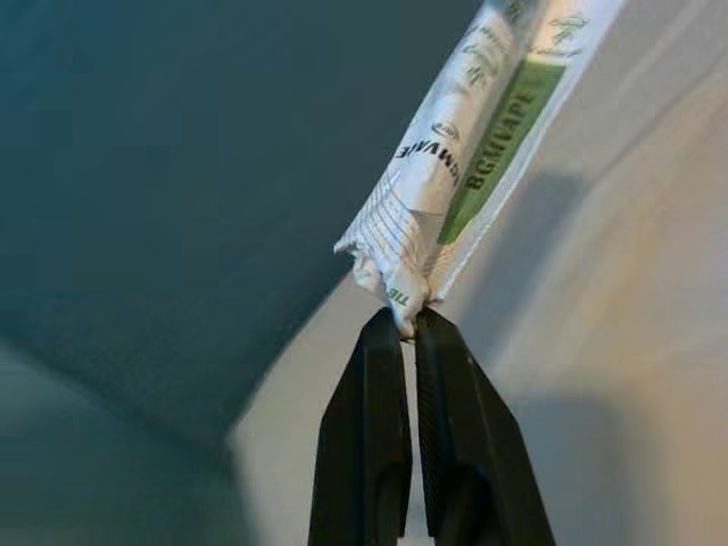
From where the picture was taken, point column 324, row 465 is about 0.069 m away.
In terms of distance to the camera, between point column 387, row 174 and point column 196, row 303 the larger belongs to point column 196, row 303.
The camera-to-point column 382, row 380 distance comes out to 0.078 m.
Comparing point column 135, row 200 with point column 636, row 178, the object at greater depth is point column 135, row 200.
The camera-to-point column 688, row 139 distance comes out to 0.255 m.
